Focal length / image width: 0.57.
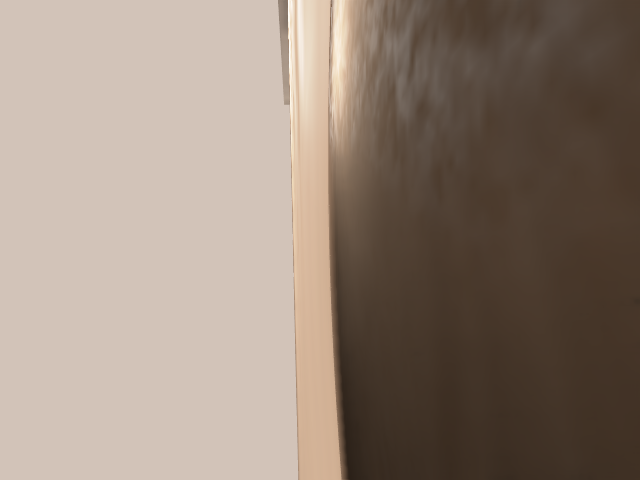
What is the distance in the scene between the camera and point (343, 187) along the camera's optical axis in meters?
0.730

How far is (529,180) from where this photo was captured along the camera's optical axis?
0.160m

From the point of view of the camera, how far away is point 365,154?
0.508 metres

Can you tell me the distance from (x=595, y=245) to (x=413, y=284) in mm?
196

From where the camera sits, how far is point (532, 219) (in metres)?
0.158

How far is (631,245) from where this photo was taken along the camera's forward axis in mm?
112

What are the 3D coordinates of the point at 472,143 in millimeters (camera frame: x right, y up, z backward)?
(86, 54, -209)

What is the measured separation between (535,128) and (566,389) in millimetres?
104

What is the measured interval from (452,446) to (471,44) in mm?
248

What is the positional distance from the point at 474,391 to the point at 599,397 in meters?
0.094

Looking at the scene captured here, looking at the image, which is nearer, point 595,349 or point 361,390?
point 595,349

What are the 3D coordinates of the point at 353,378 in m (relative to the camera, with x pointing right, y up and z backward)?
(0.059, -0.245, -0.659)

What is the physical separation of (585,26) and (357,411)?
2.013 ft

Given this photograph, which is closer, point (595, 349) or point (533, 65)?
point (595, 349)

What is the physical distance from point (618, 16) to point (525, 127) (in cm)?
5.1

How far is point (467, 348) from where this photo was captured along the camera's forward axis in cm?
22.1

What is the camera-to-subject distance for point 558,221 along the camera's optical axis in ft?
0.469

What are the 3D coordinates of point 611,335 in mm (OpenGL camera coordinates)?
(94, -31, -120)

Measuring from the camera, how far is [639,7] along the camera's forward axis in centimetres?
10.8

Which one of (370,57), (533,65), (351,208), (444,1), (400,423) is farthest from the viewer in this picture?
(351,208)

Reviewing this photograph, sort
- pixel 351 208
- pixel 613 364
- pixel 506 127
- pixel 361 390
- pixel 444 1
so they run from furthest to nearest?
pixel 351 208, pixel 361 390, pixel 444 1, pixel 506 127, pixel 613 364

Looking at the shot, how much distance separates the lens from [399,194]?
0.353m

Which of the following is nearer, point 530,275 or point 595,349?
point 595,349
